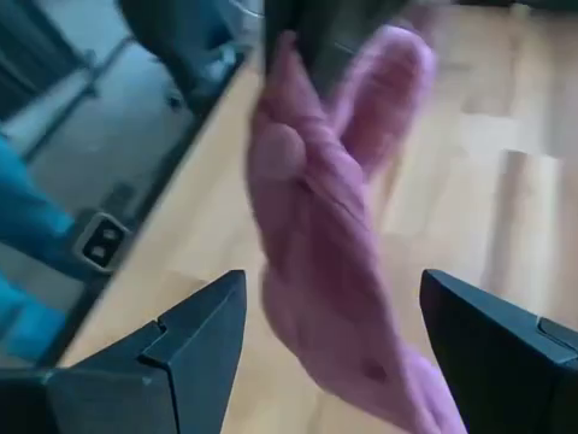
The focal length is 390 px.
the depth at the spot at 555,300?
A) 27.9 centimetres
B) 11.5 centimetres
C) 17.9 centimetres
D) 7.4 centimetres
A
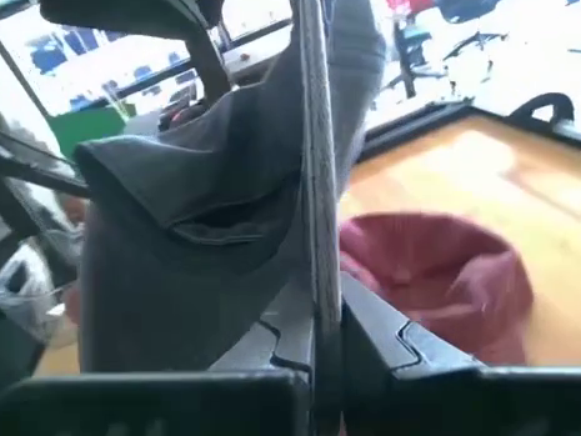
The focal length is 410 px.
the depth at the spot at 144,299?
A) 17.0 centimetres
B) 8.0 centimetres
A
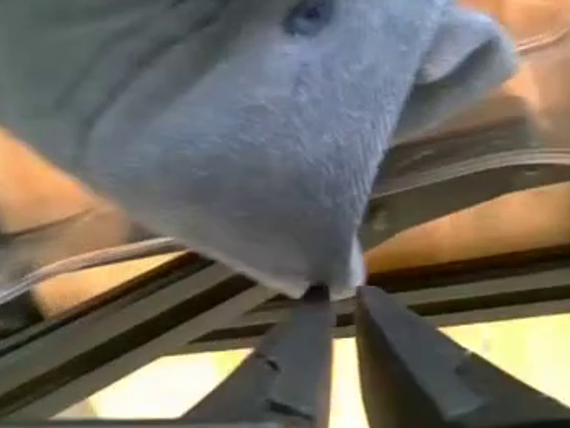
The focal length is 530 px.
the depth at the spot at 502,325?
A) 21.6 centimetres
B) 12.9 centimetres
A
